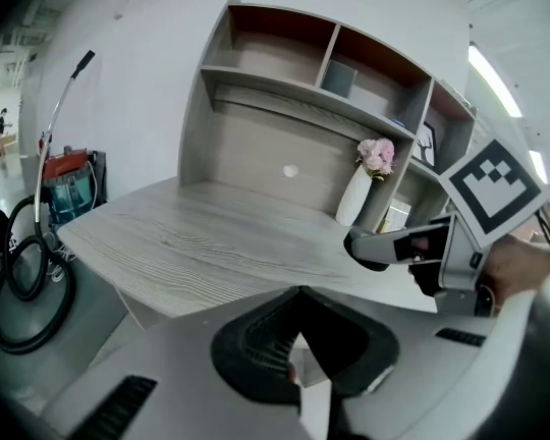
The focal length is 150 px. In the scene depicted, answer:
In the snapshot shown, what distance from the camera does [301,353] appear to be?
14.7 cm

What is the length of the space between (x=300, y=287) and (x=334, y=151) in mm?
484

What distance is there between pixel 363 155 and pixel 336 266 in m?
0.348

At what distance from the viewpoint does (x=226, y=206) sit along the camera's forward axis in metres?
0.397

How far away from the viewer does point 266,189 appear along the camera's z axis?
0.545 m

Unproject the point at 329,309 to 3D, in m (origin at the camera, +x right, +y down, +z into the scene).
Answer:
(0.028, 0.049, 0.074)

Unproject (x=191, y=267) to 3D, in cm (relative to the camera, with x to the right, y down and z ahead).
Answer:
(-11.8, 6.7, 20.6)

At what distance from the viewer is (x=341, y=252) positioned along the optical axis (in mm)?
335

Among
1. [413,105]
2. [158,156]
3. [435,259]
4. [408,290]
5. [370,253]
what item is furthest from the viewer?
[158,156]

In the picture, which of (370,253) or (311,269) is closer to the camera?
(370,253)

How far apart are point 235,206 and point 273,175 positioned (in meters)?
0.189

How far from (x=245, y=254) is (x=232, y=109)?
46.0cm

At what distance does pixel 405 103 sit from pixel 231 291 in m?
0.693

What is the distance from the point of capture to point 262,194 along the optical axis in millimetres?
548

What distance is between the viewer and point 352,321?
0.059 meters

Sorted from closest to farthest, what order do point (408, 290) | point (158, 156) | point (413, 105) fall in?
point (408, 290)
point (413, 105)
point (158, 156)

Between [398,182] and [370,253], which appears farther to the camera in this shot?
[398,182]

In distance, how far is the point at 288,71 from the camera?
361 mm

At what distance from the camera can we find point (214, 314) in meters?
0.073

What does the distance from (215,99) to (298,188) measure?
418 mm

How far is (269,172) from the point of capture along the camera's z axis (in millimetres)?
518

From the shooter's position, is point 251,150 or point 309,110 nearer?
point 309,110

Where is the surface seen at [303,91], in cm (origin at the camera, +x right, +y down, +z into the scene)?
(6.1, -31.8, 30.4)
